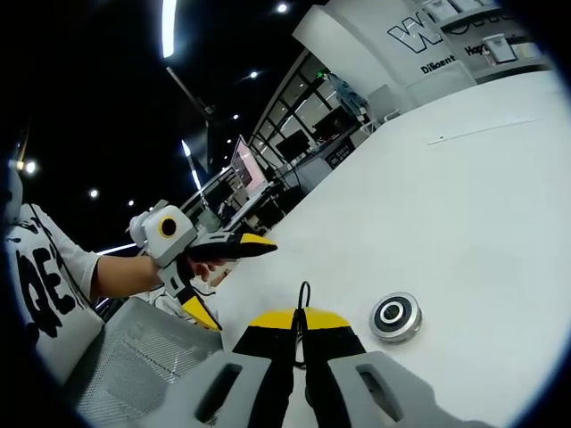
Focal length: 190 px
The z-distance from the camera to the spot at pixel (303,186) is 98 inches.
The camera's distance to the wheel @ (396,316) comes out to 4 inches.
From where the picture was taken, the spot at pixel (195,199) is about 167 inches away.
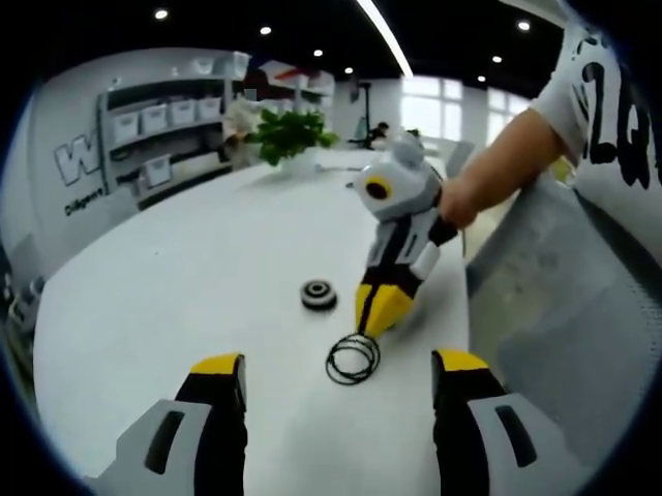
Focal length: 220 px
The z-distance from the camera to the spot at pixel (463,342) is 8 inches.
The camera's distance to the metal wheel @ (319,295) comes out to 10 inches.
From where the picture was taken, the spot at pixel (268,258) is about 14 inches away.
